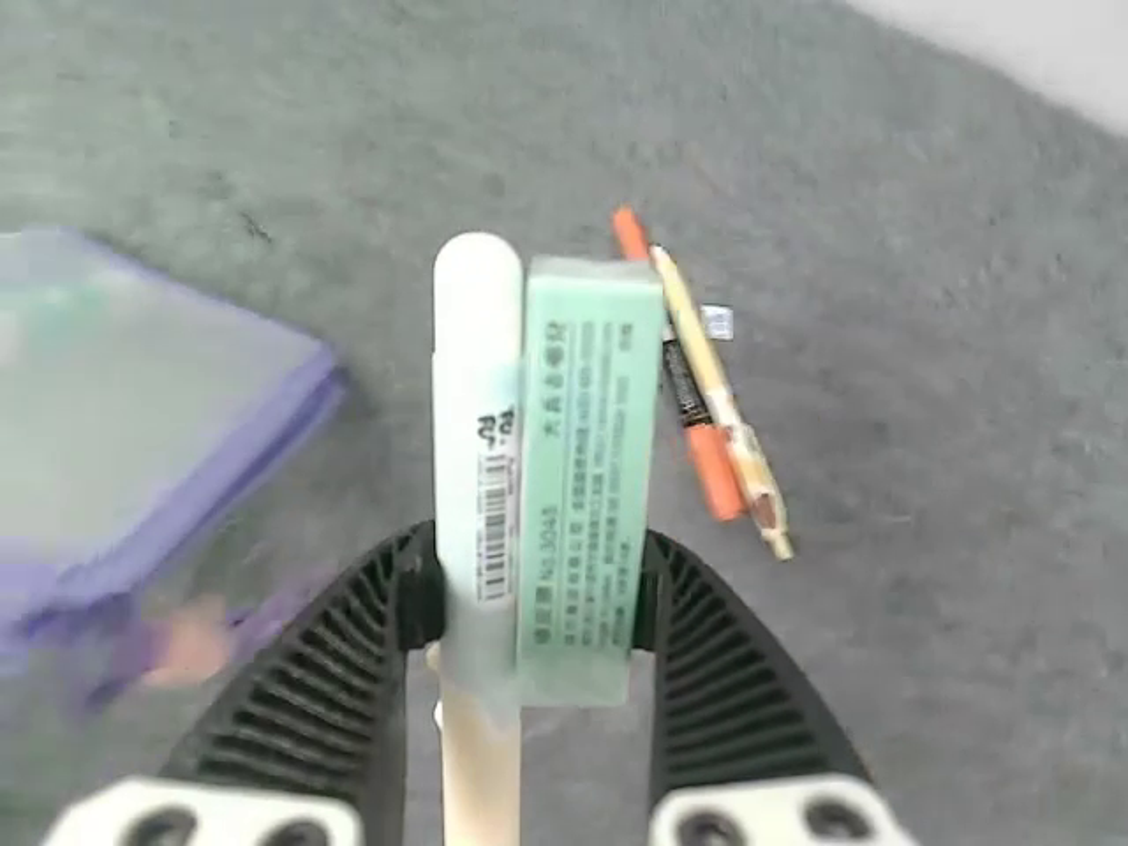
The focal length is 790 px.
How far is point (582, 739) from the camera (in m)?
0.31
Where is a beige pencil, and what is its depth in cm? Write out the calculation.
Pixel: (758, 483)
Edge pixels: (658, 246), (788, 558)
Apparent span = √((788 − 658)² + (558 − 246)²) = 338 px
Physical span ≈ 14.9 cm
Distance from the camera = focal length × physical span ÷ apparent span = 790 × 14.9 ÷ 338 = 34.8 cm
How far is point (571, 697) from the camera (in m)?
0.13
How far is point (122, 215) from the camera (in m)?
0.33
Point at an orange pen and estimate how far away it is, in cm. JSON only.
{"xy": [702, 436], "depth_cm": 33.9}
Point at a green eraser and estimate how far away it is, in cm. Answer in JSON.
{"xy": [593, 312], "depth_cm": 10.5}
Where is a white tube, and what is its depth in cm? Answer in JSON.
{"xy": [480, 277], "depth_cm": 10.5}
